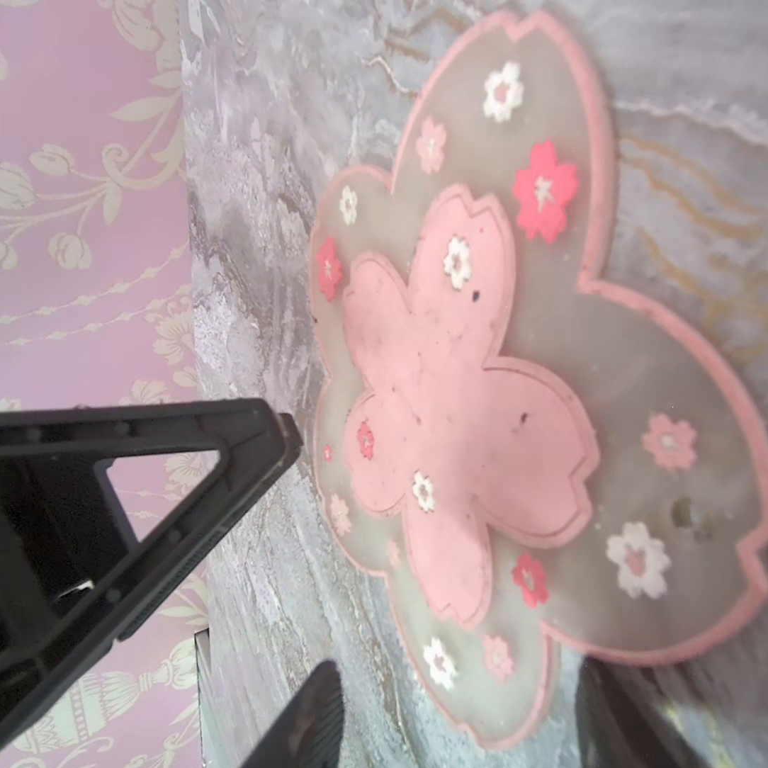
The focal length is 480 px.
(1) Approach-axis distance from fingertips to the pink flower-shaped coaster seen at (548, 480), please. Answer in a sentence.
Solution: Measured along the approach axis, the fingertips are short of the pink flower-shaped coaster seen at (548, 480) by 0.020 metres.
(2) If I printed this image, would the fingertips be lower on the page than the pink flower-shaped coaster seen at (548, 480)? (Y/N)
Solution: Y.
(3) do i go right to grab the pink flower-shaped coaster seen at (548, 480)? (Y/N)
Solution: Y
